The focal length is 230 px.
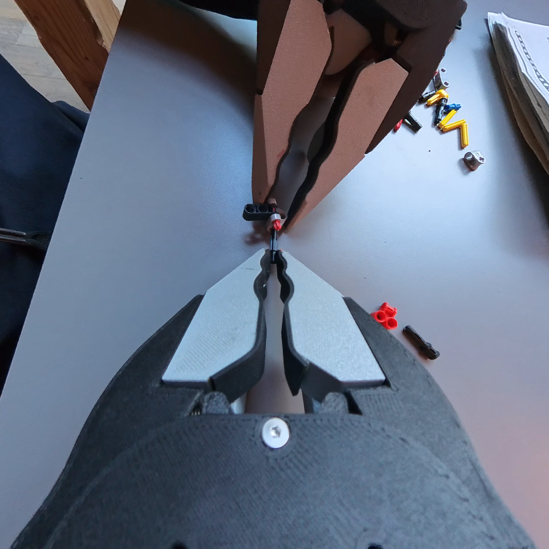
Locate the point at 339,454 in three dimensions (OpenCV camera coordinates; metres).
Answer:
(0.013, 0.036, 0.047)

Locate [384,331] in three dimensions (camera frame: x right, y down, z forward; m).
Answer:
(0.038, 0.020, 0.080)

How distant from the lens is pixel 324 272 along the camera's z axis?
0.523ft

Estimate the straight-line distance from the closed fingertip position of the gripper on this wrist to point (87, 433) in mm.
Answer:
120

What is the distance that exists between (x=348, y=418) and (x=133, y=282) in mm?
143

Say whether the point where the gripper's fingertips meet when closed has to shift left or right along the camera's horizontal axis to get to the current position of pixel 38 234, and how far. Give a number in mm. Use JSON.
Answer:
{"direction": "left", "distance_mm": 165}

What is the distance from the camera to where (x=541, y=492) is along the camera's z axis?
13.6 cm

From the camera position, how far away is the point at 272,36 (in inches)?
4.13

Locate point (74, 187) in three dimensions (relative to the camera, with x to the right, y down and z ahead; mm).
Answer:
(-136, -59, 157)

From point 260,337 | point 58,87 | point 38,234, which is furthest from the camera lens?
point 58,87

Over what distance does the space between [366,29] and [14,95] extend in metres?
0.24

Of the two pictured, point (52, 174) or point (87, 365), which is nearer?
point (87, 365)

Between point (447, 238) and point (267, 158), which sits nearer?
point (267, 158)

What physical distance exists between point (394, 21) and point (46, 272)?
23.0 centimetres

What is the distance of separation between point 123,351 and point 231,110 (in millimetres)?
194

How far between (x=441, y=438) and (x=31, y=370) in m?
0.19

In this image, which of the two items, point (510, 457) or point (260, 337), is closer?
point (260, 337)

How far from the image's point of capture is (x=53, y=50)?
0.69 meters

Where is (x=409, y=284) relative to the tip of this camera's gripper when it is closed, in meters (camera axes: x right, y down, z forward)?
(0.096, 0.021, 0.010)

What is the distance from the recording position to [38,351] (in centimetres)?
13.0

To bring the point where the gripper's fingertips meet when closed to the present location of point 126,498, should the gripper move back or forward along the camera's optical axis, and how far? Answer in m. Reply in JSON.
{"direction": "back", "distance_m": 0.112}

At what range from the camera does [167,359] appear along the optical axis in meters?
0.07

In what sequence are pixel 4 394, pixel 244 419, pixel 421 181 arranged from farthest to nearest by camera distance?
pixel 421 181
pixel 4 394
pixel 244 419

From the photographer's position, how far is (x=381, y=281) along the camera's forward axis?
6.36 inches

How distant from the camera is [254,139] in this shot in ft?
0.42

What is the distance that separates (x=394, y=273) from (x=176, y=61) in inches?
9.76

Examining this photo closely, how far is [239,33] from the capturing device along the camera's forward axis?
0.689 feet
